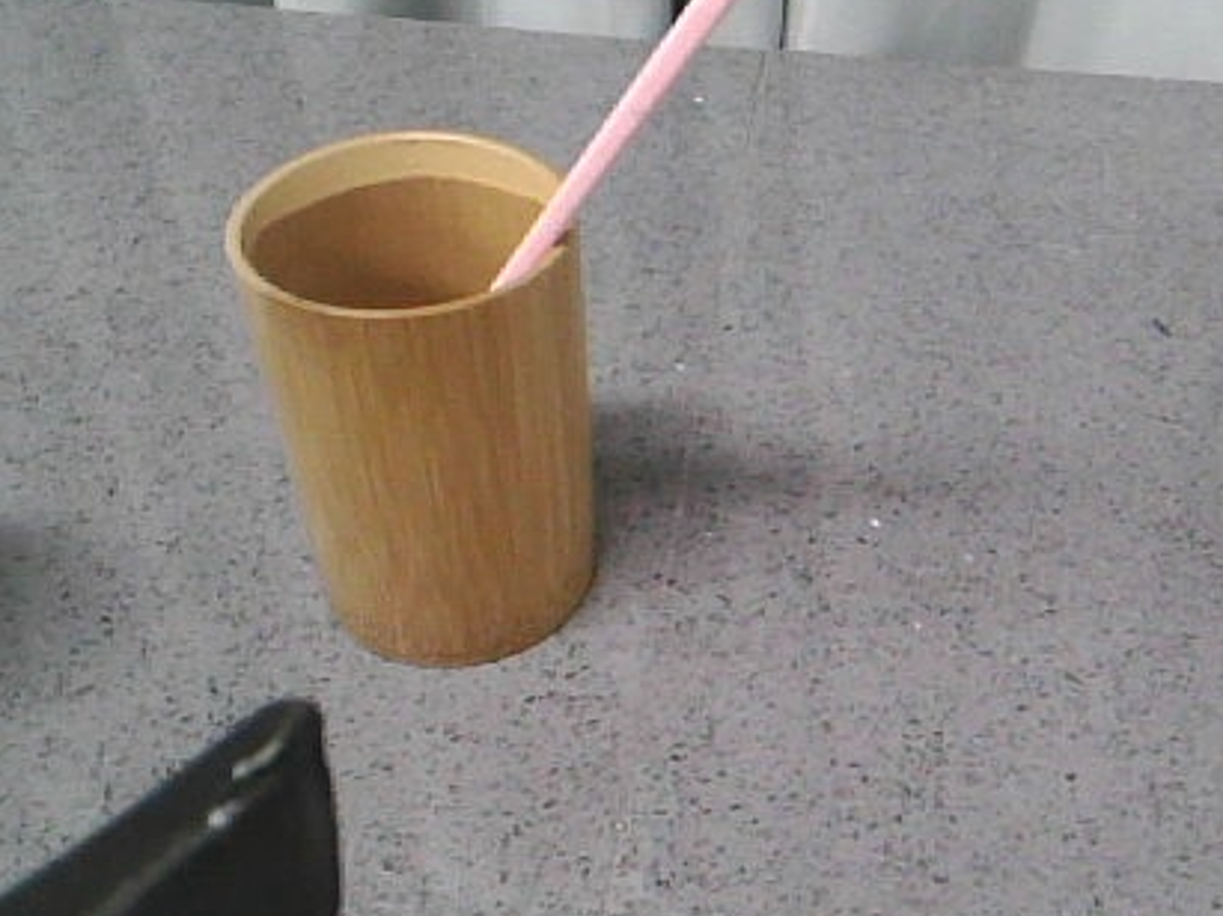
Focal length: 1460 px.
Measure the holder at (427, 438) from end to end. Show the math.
True size ≈ 14.7 cm
Edge pixels: (369, 136), (519, 650)
Size in the image = √((519 − 369)² + (650 − 136)²) = 535 px
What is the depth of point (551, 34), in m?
0.695
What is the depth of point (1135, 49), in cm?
71.1
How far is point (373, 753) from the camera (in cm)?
39.4
